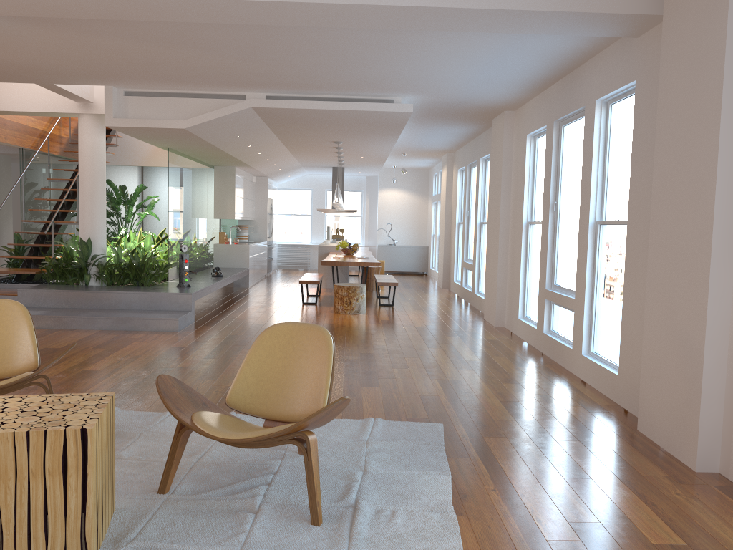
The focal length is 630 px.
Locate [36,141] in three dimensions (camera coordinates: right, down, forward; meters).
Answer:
(-5.12, -2.08, 9.87)

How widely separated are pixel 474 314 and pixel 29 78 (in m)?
6.28

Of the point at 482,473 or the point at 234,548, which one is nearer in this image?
the point at 234,548

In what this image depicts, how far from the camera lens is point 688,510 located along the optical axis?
9.54ft

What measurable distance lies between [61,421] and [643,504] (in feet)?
8.36

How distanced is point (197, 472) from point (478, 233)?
24.7 feet

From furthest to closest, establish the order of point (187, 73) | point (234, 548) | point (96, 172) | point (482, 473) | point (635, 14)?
point (96, 172)
point (187, 73)
point (635, 14)
point (482, 473)
point (234, 548)

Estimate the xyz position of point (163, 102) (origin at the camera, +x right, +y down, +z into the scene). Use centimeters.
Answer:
(-229, -195, 715)

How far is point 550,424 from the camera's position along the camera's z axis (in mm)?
4131

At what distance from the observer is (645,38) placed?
4.36 m

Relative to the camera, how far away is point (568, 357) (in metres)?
5.72

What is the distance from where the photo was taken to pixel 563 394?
489 centimetres

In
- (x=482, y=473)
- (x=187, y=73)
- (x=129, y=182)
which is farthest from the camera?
(x=129, y=182)

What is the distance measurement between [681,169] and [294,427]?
8.56 ft

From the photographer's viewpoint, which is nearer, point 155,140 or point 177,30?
point 177,30

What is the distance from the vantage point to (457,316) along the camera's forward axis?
898 centimetres

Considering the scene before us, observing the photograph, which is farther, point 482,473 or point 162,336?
point 162,336

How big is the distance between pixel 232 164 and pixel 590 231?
7.62 m

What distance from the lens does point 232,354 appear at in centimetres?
603

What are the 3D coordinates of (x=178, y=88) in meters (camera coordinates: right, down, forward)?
(-2.08, -2.07, 7.04)

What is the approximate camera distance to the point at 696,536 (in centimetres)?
266

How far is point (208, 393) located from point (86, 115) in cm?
514

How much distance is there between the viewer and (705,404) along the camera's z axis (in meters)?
3.34
